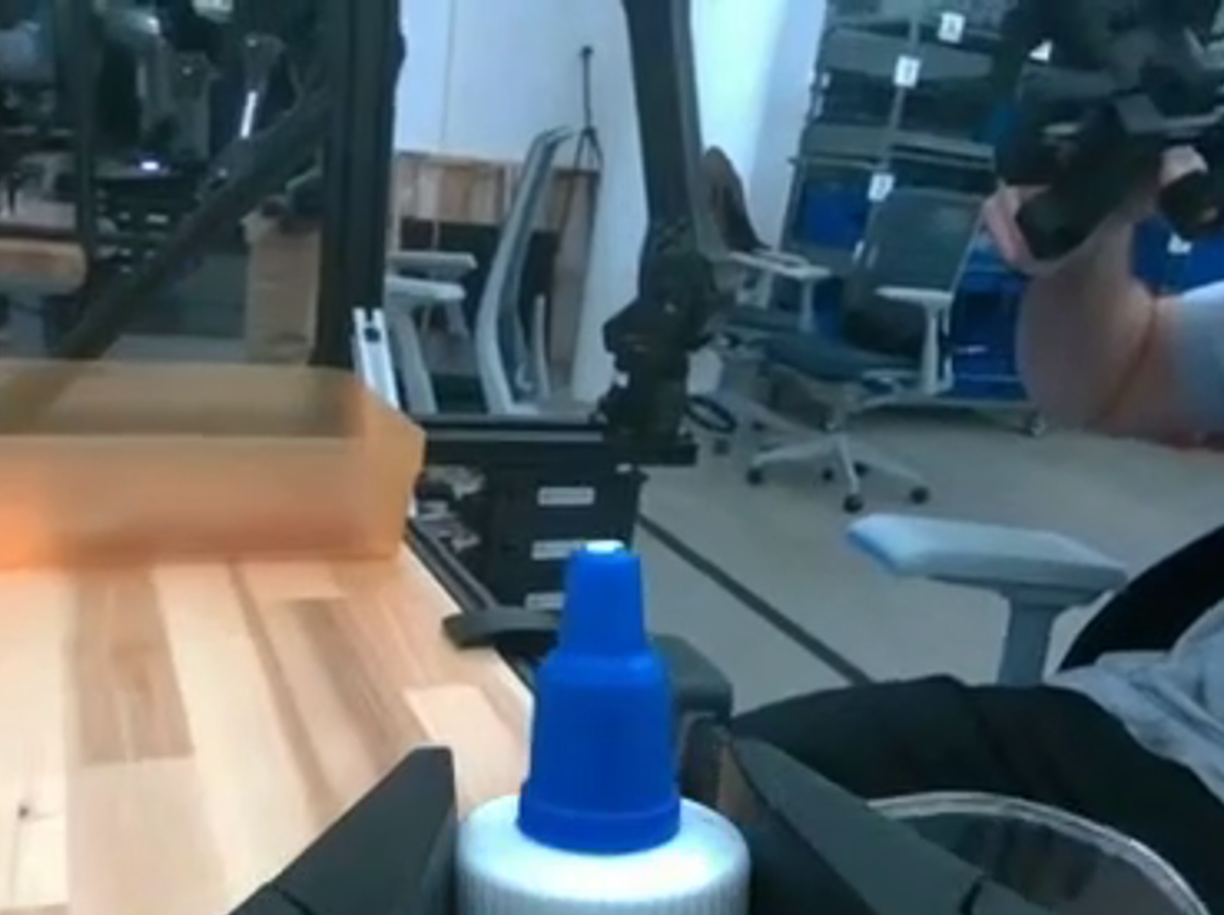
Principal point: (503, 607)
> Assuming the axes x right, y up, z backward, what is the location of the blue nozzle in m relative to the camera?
(0.008, -0.015, -0.089)
